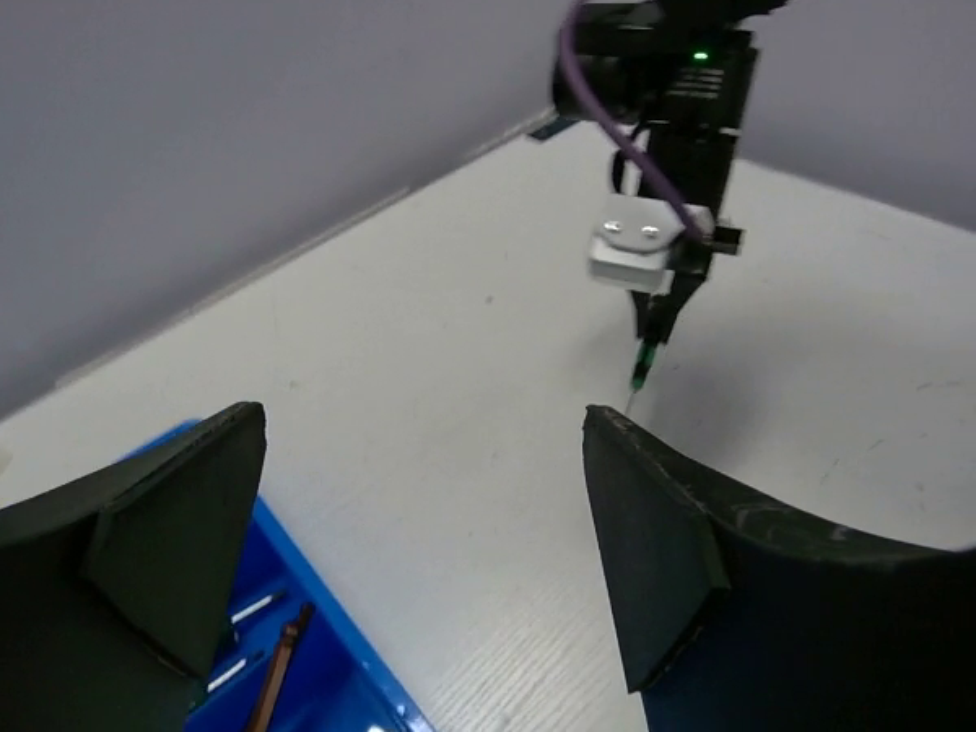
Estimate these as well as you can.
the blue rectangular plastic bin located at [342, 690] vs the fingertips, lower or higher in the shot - Lower.
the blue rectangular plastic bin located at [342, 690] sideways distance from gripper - 5.6 centimeters left.
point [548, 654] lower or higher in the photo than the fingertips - Lower.
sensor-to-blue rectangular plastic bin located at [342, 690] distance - 38.3 centimeters.
